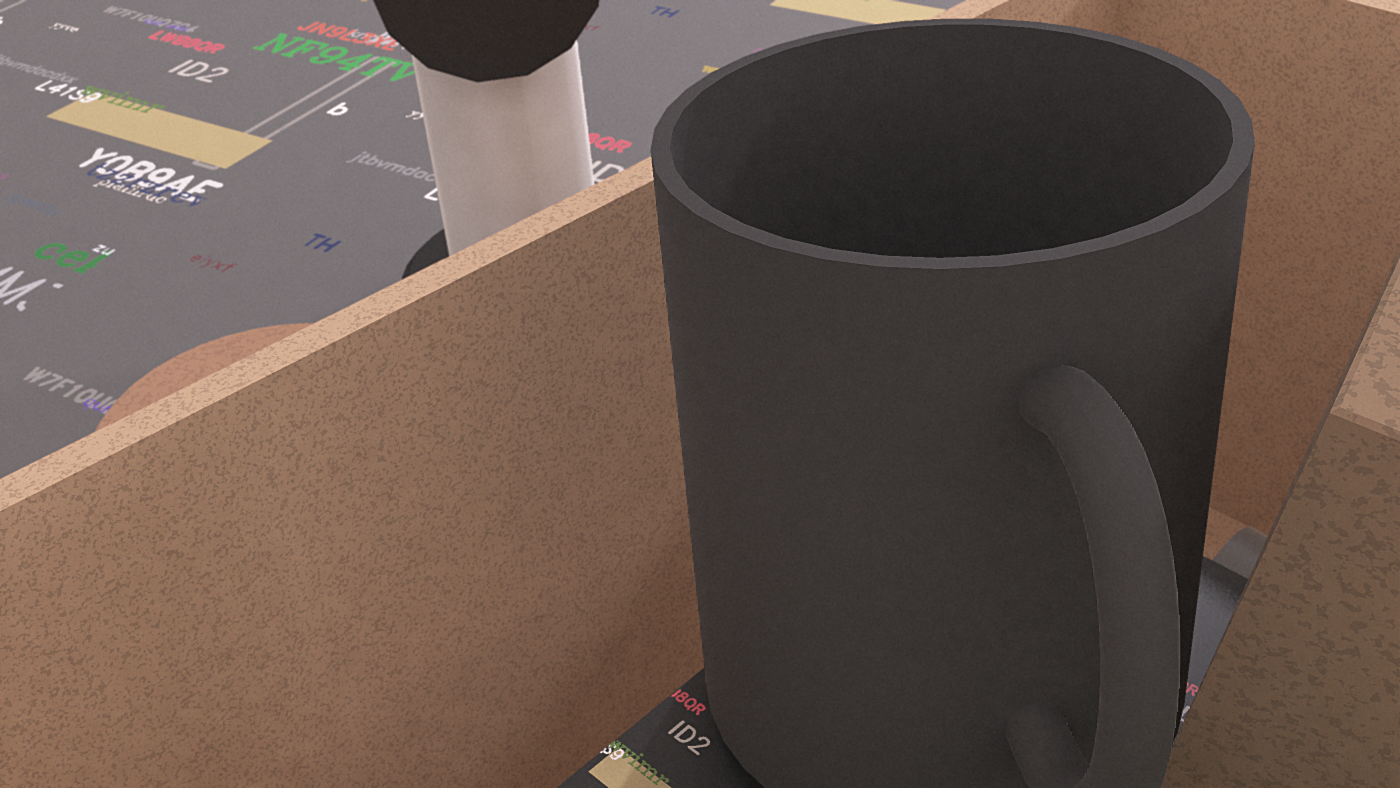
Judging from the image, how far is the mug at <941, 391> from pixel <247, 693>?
A straight line from the mug at <941, 391> to pixel <247, 693> would be 6.4in long.
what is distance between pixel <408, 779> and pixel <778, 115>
The vector from pixel <408, 779> to pixel <778, 115> has a length of 6.8in.
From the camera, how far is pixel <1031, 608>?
The camera's distance to pixel <1031, 608> comes out to 9.4in.
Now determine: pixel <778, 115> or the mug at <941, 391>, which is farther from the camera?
From the camera's viewpoint, the farther of pixel <778, 115> and the mug at <941, 391> is pixel <778, 115>.
